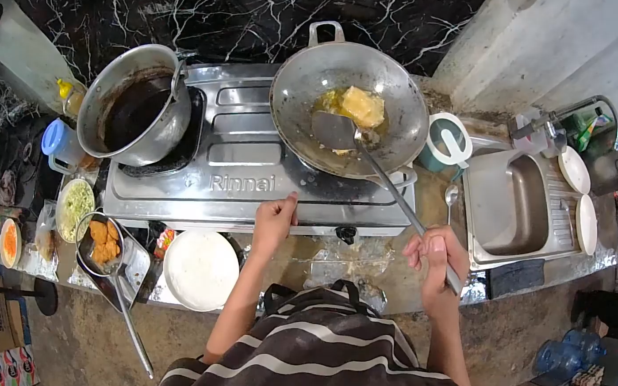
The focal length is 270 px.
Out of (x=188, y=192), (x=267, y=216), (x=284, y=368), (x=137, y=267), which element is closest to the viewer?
(x=284, y=368)

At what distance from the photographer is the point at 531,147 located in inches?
27.33

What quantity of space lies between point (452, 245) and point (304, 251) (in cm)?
40.4

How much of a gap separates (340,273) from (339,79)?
43.4 centimetres

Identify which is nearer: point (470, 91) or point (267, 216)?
point (267, 216)

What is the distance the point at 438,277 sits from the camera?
25.4 centimetres

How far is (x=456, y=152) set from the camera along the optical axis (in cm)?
60.3

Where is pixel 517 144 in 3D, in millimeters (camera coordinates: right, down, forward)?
(691, -176, 699)

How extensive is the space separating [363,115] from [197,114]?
1.172 feet

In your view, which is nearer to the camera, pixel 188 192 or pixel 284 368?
pixel 284 368

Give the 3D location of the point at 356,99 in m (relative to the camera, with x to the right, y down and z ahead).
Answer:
(0.097, -0.195, 0.534)

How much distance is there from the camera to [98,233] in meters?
0.574

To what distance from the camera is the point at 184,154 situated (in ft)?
1.749

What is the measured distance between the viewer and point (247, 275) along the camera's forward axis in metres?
0.415

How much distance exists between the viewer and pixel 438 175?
26.52 inches

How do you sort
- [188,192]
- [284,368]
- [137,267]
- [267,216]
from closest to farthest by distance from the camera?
[284,368], [267,216], [188,192], [137,267]

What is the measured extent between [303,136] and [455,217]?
45.4cm

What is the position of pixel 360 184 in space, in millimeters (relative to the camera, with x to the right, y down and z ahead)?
(101, -17, 531)

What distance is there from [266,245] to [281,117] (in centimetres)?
22.2

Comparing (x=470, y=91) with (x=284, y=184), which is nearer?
(x=284, y=184)

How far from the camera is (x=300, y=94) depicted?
514mm

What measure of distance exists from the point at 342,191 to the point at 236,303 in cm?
28.5

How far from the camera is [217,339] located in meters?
0.377
